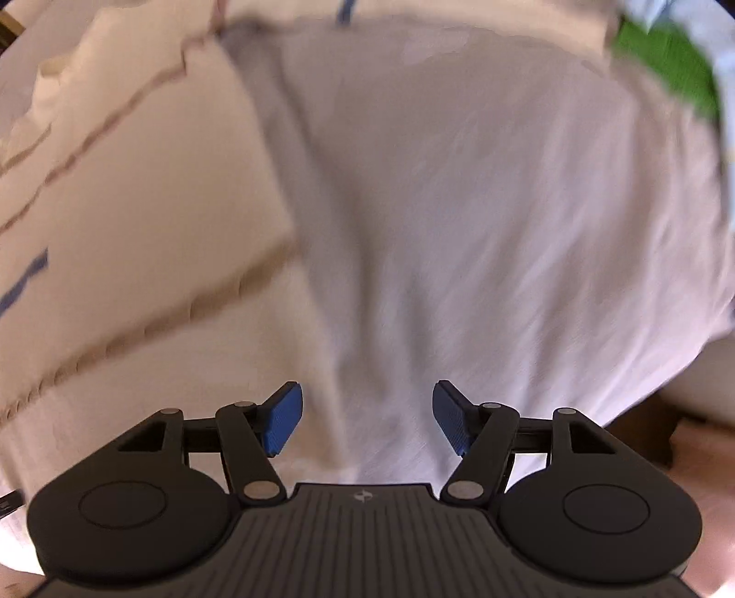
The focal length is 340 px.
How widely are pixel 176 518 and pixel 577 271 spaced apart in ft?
0.71

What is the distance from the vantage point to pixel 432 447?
0.610ft

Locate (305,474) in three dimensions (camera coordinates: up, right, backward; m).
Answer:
(-0.099, -0.040, -0.190)

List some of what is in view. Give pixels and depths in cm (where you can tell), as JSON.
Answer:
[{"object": "green cloth", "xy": [666, 65]}, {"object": "white sheet", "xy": [460, 207], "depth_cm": 19.2}]

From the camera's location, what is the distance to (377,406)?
7.31 inches

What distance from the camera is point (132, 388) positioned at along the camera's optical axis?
0.20 metres

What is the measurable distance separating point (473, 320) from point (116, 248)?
27.5cm

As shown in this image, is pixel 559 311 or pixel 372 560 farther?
pixel 559 311

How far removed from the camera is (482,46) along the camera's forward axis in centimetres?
20.4

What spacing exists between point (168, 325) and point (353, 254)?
0.436ft

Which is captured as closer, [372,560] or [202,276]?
[372,560]

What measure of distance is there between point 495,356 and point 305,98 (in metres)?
0.23

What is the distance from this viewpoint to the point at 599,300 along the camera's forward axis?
0.17m

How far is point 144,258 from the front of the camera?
0.21m

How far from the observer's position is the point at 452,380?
7.33 inches

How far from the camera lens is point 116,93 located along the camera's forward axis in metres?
0.24

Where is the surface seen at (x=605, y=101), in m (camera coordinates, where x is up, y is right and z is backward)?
(0.164, 0.184, -0.184)

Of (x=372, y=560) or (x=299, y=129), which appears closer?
(x=372, y=560)
